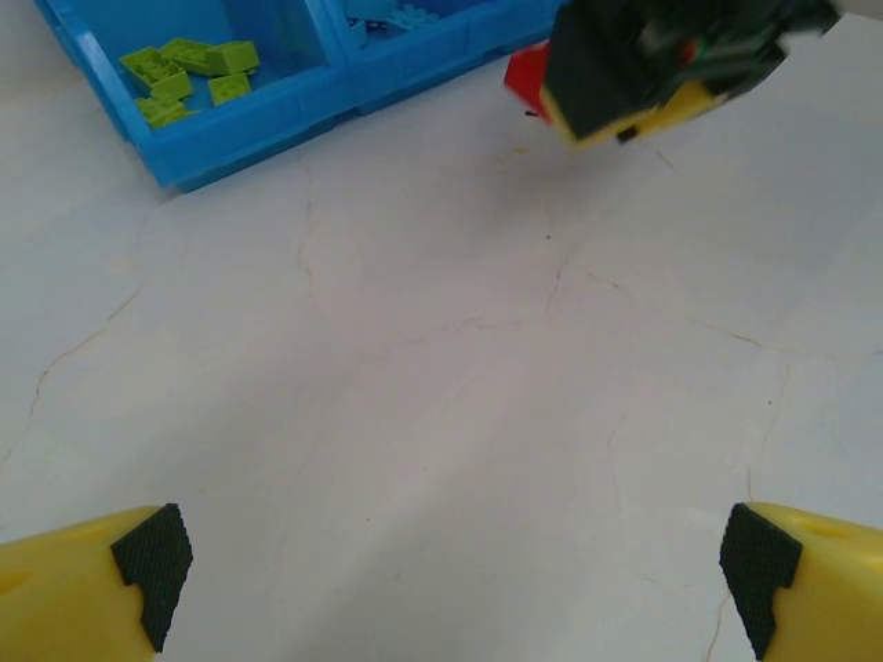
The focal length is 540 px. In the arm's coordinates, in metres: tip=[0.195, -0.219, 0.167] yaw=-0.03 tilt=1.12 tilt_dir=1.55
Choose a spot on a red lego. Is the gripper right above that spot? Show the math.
Red lego: pixel (524, 76)
Spot straight below the gripper: (464, 658)
Offset right in the image ≈ 0.043 m
Offset up in the image ≈ 0.265 m
Image right, in the arm's axes = (cos(yaw), sin(yaw)) = (cos(-0.03), sin(-0.03)) = (1.000, -0.030)
Image up, in the arm's axes = (-sin(yaw), cos(yaw)) = (0.030, 1.000)
Move = offset right × image right + offset up × image up = 0.043 × (1.000, -0.030) + 0.265 × (0.030, 1.000) = (0.051, 0.264) m
Target = tip + move = (0.195, -0.219) + (0.051, 0.264) = (0.246, 0.045) m
Distance to move = √(0.051² + 0.264²) = 0.269 m
Lined up (within 0.02 m)? 0.269 ≥ 0.02, so no
